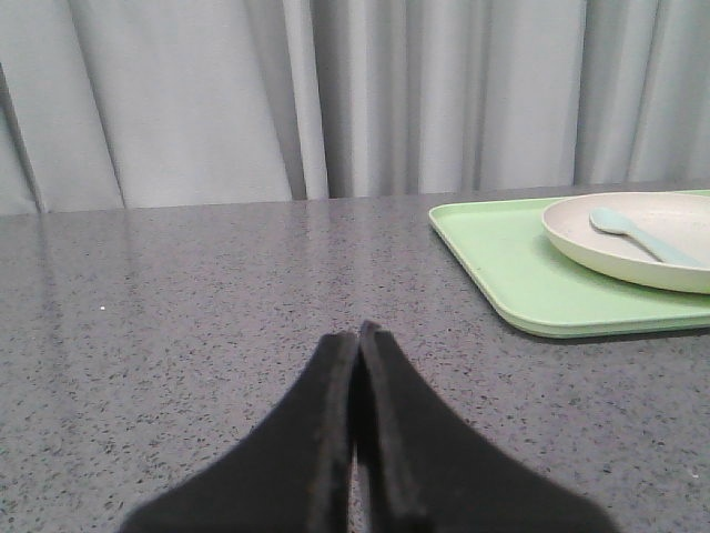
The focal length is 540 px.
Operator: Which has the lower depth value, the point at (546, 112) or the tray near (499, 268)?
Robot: the tray near (499, 268)
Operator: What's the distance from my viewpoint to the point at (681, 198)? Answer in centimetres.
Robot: 51.6 cm
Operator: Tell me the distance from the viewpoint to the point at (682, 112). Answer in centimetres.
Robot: 67.5 cm
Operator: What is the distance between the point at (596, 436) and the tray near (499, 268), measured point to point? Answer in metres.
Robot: 0.197 m
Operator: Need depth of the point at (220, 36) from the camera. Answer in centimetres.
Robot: 59.0 cm
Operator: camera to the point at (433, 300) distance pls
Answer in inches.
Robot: 15.0 in
